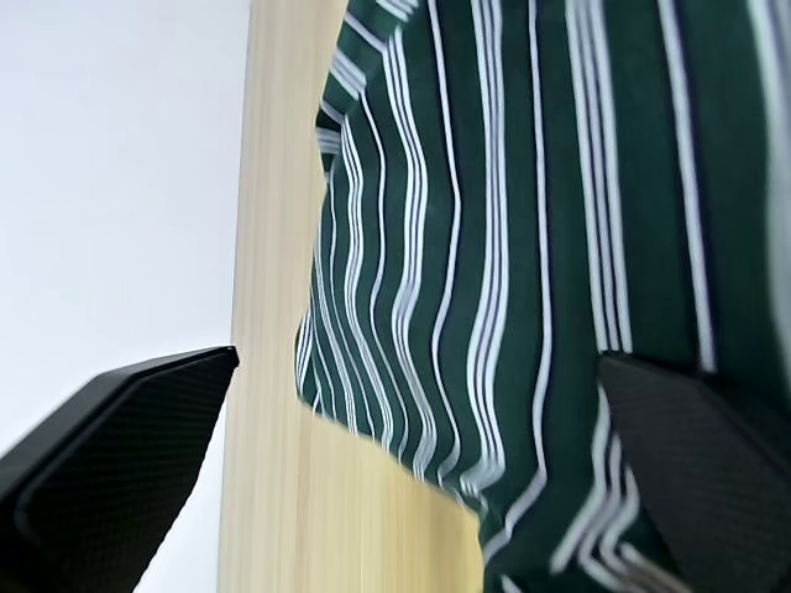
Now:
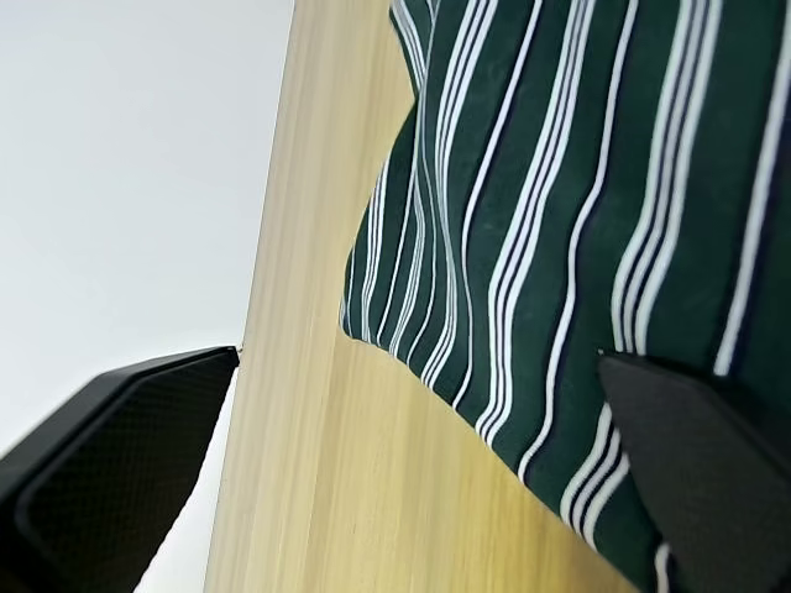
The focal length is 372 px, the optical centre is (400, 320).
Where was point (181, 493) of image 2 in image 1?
on the gripper
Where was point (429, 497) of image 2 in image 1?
[370, 454]
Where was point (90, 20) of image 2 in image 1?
[45, 73]
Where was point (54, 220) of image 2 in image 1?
[29, 265]
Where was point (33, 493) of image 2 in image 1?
on the gripper
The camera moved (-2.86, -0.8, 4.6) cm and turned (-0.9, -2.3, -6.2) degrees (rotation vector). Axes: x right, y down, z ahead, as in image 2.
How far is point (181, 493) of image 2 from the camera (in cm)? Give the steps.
Same point in image 1: it moves with the camera, so can't triangulate
Depth ≈ 7.2 cm
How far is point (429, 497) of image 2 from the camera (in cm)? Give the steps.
Same point in image 1: (370, 454)
Lens distortion: small
Corrected for the turn = (370, 454) rotated by (0.9, 2.3, 6.2) degrees = (371, 444)
Shift in x = 371 − 429 = -58 px
Pixels from centre = 371 − 400 = -29 px
Depth = (focal length × move right − pixels from centre × move ahead) / shift = (372 × (-2.86) − (-29) × 4.6) / (-58) = (-1063.92 − (-133.4)) / (-58) = -930.52 / (-58) = 16.0 cm
